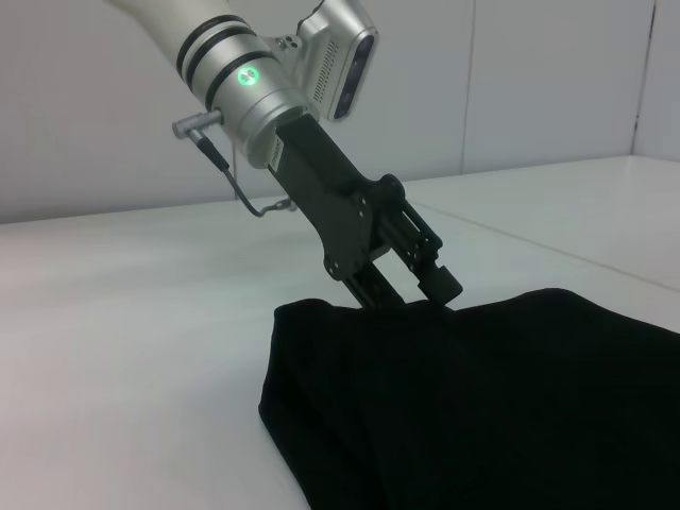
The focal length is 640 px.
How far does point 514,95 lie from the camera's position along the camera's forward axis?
1.079 m

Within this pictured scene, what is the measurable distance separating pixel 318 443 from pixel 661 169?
1.006 meters

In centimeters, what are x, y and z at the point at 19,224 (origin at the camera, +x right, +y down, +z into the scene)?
(-36.4, -3.5, 72.4)

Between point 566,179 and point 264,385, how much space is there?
78.4cm

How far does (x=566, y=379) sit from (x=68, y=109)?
626 millimetres

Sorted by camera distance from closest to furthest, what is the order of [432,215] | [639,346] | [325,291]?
[639,346] → [325,291] → [432,215]

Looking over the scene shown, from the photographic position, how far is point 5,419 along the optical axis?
35.1 centimetres

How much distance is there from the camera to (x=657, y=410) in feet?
1.170

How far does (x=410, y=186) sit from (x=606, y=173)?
355 mm

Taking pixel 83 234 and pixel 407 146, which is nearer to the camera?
pixel 83 234

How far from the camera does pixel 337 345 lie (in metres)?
0.406

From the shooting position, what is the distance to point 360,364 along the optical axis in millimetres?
389

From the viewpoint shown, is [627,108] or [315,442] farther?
[627,108]

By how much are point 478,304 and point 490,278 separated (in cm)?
6.7

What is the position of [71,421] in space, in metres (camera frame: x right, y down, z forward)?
(-0.148, 0.089, 0.351)

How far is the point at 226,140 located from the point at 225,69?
1.525 feet

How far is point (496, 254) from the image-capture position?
0.642 metres

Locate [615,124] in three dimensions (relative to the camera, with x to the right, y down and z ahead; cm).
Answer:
(50.1, -24.5, 120.8)

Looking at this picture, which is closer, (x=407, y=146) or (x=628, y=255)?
(x=628, y=255)

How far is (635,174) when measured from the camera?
1078 millimetres

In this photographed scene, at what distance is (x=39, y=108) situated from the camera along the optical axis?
0.731 meters

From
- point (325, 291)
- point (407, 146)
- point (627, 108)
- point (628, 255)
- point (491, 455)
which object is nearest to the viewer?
point (491, 455)

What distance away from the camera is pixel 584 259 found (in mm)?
631
